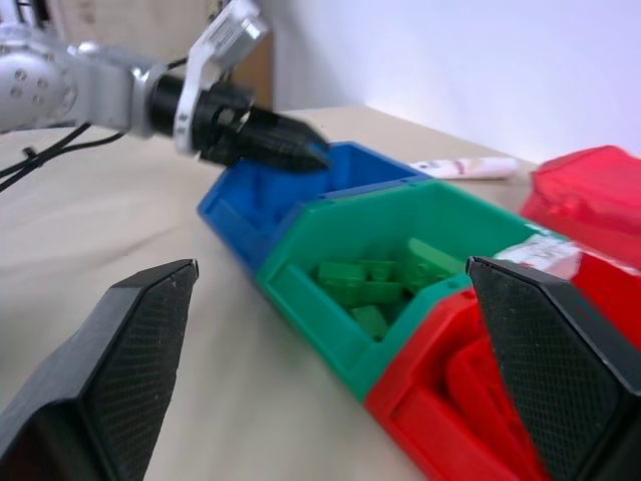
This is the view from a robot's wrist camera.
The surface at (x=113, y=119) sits 29.8 cm from the camera.
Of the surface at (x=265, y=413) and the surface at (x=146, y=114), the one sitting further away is the surface at (x=146, y=114).
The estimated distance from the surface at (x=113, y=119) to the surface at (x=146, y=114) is 2.5 cm.
